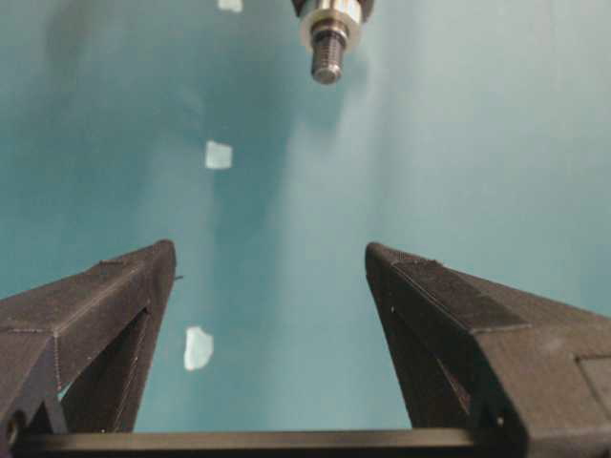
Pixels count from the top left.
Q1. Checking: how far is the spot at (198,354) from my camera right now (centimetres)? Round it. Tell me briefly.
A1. About 25 cm.

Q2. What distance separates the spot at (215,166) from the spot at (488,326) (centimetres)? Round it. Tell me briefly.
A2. Close to 20 cm.

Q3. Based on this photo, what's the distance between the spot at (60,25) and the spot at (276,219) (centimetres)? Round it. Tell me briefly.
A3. Estimated: 13 cm.

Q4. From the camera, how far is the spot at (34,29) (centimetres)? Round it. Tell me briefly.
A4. Roughly 28 cm from the viewpoint.

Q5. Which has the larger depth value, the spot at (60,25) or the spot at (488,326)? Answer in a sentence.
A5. The spot at (60,25) sits farther back.

